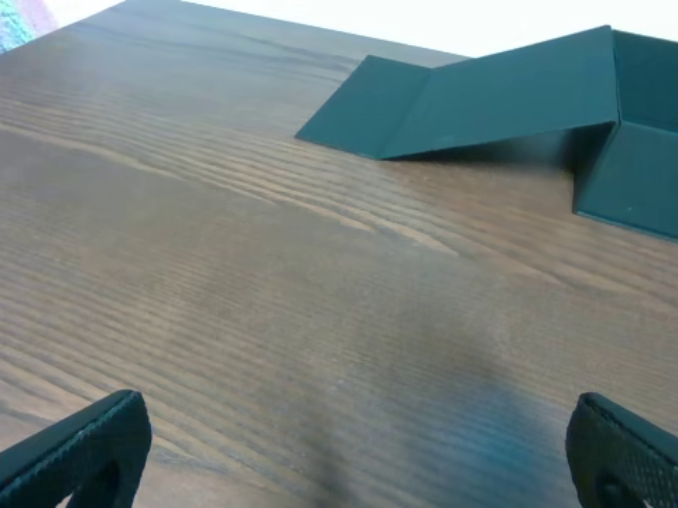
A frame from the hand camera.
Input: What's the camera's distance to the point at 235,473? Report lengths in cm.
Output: 21.2 centimeters
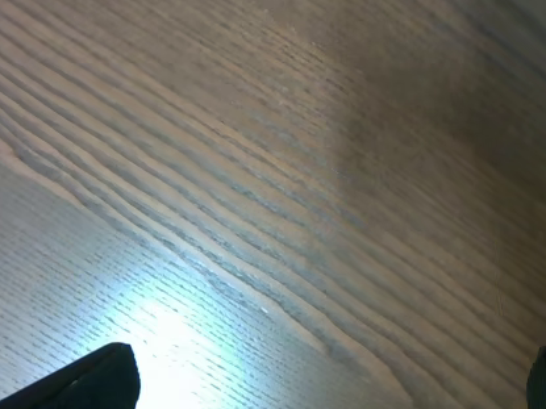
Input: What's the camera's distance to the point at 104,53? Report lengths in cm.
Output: 24.3 centimeters
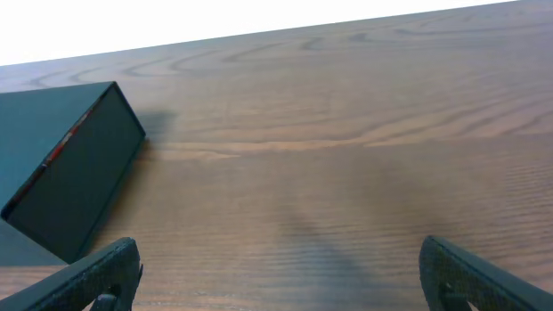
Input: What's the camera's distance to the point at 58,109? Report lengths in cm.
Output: 28.9 centimeters
